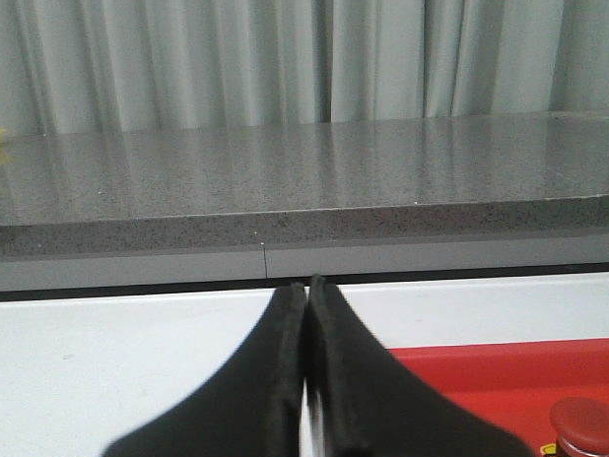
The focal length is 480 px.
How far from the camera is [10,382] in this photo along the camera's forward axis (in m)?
0.443

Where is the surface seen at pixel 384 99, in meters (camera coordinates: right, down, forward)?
(0.188, -0.301, 1.118)

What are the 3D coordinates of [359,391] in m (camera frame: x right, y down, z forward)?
(0.008, 0.024, 0.073)

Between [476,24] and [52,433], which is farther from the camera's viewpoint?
[476,24]

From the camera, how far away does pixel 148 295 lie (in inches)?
22.88

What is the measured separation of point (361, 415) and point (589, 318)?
0.503 metres

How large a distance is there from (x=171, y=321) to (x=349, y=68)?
2.545 feet

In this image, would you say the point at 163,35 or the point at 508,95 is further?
the point at 508,95

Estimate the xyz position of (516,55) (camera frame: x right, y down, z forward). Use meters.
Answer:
(0.496, -0.404, 1.119)

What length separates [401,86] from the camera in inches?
43.20

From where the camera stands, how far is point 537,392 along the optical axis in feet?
1.279

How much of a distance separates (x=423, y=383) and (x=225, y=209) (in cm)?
50.1

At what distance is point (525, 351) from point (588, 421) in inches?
3.79

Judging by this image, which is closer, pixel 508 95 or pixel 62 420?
pixel 62 420

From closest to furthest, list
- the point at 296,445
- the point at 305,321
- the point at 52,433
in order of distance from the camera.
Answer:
the point at 296,445 < the point at 305,321 < the point at 52,433

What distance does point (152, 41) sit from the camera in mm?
1073

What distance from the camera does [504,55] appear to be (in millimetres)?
1128

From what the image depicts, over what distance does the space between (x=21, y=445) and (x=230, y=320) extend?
0.210 metres

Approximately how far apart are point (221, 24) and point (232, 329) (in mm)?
793

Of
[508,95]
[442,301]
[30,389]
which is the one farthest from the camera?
[508,95]

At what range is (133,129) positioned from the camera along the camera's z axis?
112.0cm

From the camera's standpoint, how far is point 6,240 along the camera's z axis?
561mm

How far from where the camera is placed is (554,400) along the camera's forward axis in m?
0.381
